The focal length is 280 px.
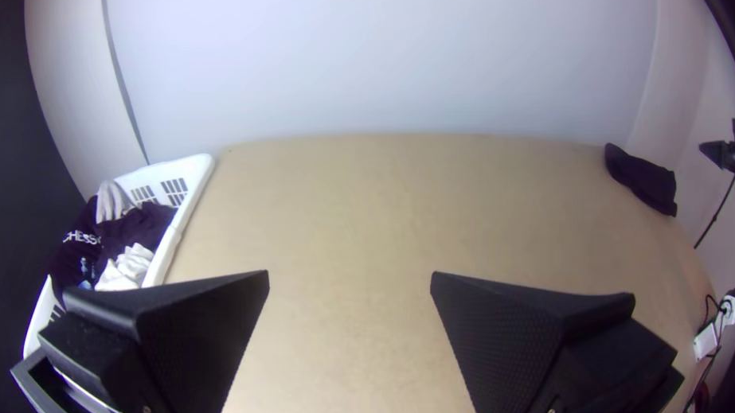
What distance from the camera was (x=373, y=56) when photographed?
56.7cm

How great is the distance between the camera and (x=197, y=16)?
17.19 inches

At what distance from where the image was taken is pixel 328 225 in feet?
1.274

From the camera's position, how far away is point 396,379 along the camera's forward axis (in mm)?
235

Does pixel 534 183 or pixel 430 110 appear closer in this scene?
pixel 534 183

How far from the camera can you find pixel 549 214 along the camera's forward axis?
1.356ft

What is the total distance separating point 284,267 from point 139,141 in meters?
0.754

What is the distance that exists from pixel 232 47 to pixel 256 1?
0.421ft

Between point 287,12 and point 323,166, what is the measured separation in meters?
0.367

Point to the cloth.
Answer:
(643, 181)

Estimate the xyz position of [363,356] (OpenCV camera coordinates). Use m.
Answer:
(-0.002, 0.154, 0.254)

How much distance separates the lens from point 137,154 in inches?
26.32

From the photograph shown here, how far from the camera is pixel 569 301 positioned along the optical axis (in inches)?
2.03

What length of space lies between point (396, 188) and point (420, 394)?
31.5cm

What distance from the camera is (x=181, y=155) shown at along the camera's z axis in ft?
2.299

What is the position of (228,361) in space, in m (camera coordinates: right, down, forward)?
(-0.043, 0.049, 0.068)

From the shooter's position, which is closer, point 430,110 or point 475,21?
point 475,21

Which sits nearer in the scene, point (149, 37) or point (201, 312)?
point (201, 312)
